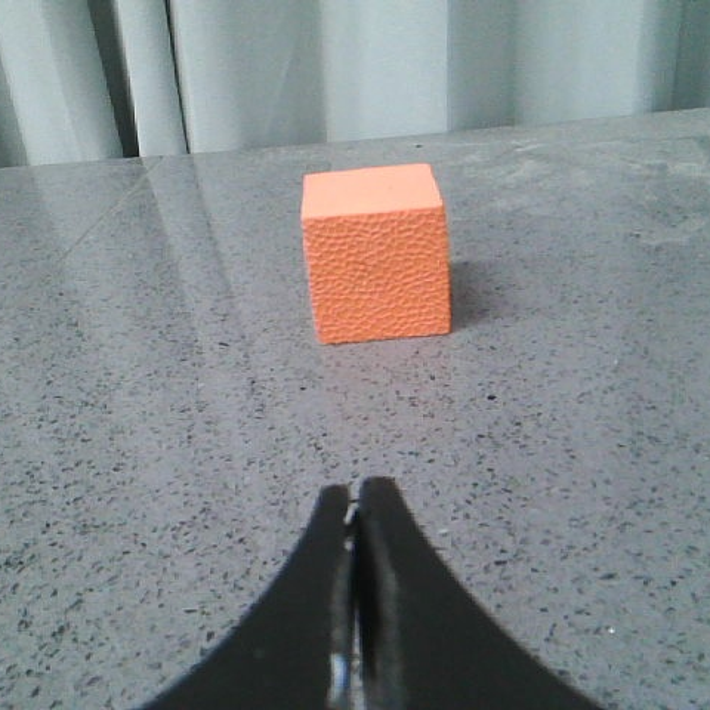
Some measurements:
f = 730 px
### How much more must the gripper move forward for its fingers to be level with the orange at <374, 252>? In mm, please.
195

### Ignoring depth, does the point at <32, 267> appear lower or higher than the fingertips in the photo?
higher

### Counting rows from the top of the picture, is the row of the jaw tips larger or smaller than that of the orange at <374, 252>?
larger

